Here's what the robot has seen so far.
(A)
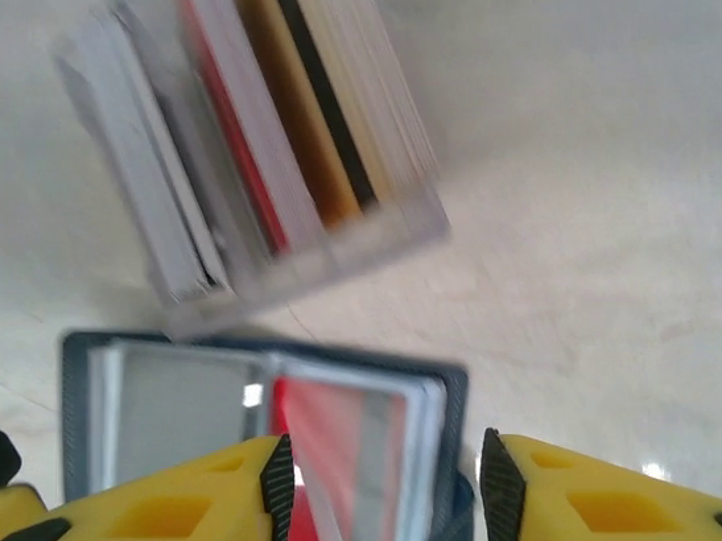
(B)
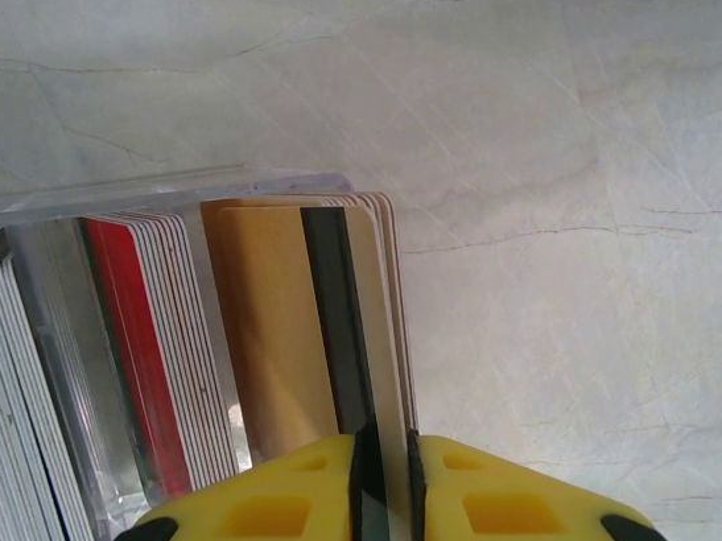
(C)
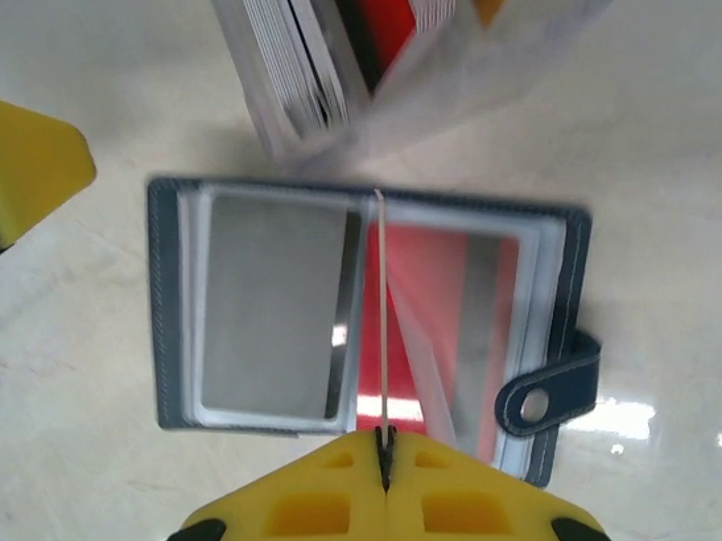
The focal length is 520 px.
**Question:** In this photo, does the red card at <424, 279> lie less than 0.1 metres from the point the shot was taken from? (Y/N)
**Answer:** N

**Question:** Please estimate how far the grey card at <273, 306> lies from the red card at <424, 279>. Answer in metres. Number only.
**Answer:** 0.058

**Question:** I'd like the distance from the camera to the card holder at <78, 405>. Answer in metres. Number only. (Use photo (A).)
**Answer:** 0.237

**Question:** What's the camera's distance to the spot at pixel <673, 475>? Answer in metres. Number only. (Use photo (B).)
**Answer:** 0.203

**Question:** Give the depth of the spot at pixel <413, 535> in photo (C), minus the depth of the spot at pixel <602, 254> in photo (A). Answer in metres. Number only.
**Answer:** -0.119

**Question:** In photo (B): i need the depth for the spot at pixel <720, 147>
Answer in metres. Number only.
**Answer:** 0.173

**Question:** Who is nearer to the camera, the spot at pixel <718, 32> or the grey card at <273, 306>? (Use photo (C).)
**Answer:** spot at pixel <718, 32>

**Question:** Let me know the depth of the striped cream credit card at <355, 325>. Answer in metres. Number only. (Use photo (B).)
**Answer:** 0.090

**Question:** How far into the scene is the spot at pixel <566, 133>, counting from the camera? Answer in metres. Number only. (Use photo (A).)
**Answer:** 0.177

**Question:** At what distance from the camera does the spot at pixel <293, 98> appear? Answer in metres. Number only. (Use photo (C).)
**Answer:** 0.141

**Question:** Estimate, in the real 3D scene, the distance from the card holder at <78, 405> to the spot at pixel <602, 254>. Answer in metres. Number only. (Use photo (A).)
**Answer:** 0.230

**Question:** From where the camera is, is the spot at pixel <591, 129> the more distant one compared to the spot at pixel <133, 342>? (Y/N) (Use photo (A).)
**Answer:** N

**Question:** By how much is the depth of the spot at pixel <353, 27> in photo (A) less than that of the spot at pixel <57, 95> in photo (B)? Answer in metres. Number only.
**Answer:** 0.032

